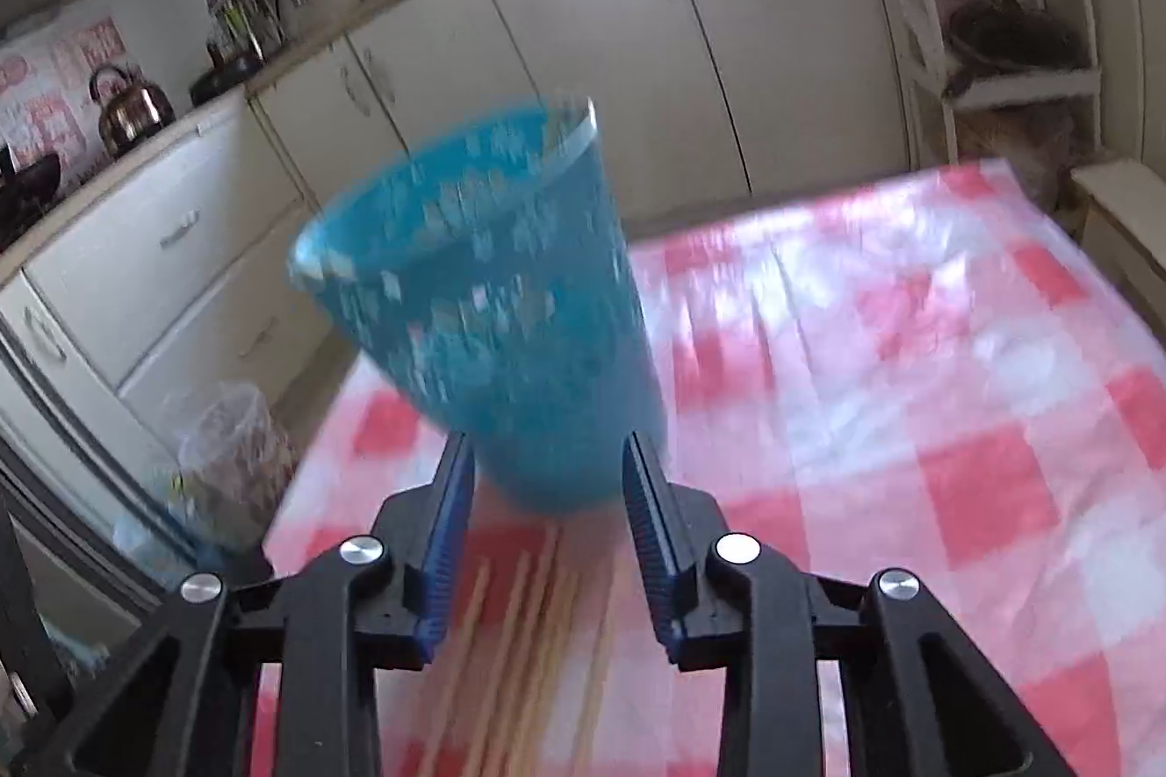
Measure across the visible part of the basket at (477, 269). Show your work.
True size ≈ 17.6 cm
Opposite edges: (431, 145), (517, 500)
Apparent size = sqrt((517 - 431)^2 + (500 - 145)^2) = 365 px
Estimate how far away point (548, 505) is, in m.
0.242
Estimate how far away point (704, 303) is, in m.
0.327
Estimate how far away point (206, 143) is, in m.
1.101
